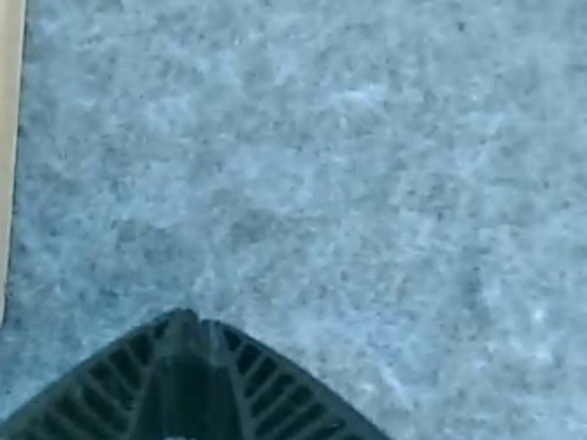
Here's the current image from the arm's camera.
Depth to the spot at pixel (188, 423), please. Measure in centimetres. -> 11.7
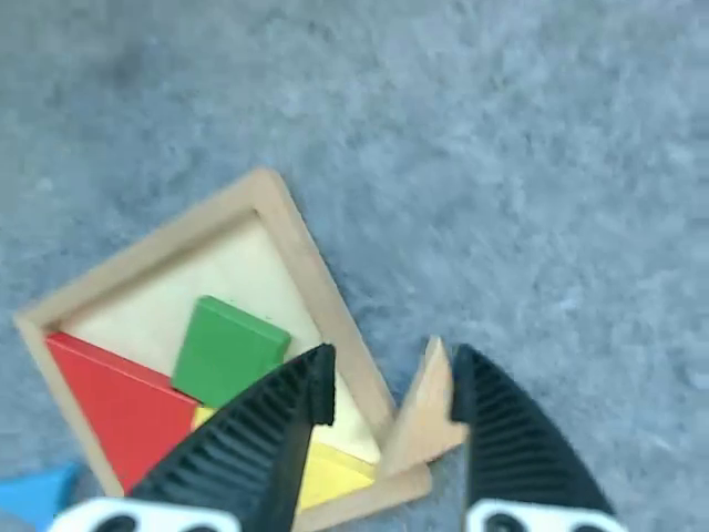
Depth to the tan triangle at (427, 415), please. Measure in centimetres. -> 15.8
